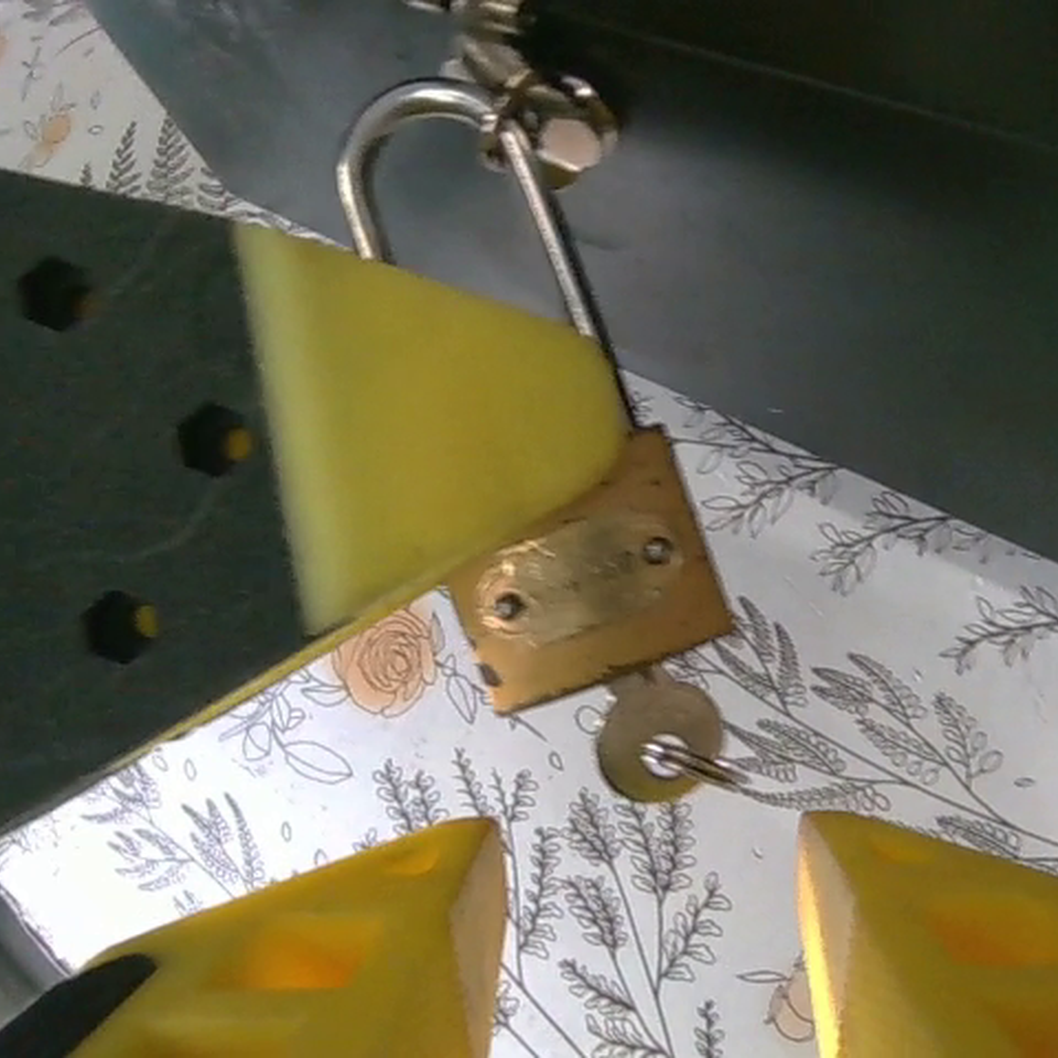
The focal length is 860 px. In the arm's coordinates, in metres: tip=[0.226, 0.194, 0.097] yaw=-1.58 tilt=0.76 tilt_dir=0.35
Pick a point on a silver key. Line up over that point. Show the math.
Silver key: at (657, 739)
Where the gripper would land: (783, 809)
Gap right in the picture ≈ 0.000 m
Gap up in the picture ≈ 0.013 m
Picture right, in the arm's axes = (cos(yaw), sin(yaw)) = (cos(-1.58), sin(-1.58)) = (-0.009, -1.000)
Picture up, in the arm's axes = (-sin(yaw), cos(yaw)) = (1.000, -0.009)
Move = gap right * picture right + gap up * picture up = 0.000 * (-0.009, -1.000) + 0.013 * (1.000, -0.009) = (0.013, 0.000) m
Goal = tip + move = (0.226, 0.194) + (0.013, 0.000) = (0.239, 0.194) m
Length of the move = sqrt(0.013^2 + 0.000^2) = 0.013 m
Lined up to begin with (within 0.02 m)? 0.013 < 0.02, so yes
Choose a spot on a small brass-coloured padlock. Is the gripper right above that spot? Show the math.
Small brass-coloured padlock: at (594, 578)
Where the gripper would land: (783, 809)
Gap right in the picture ≈ -0.003 m
Gap up in the picture ≈ 0.030 m
Picture right, in the arm's axes = (cos(yaw), sin(yaw)) = (cos(-1.58), sin(-1.58)) = (-0.009, -1.000)
Picture up, in the arm's axes = (-sin(yaw), cos(yaw)) = (1.000, -0.009)
Move = gap right * picture right + gap up * picture up = -0.003 * (-0.009, -1.000) + 0.030 * (1.000, -0.009) = (0.030, 0.003) m
Goal = tip + move = (0.226, 0.194) + (0.030, 0.003) = (0.256, 0.197) m
Length of the move = sqrt(0.030^2 + 0.003^2) = 0.030 m
Lined up (within 0.02 m)? 0.030 >= 0.02, so no
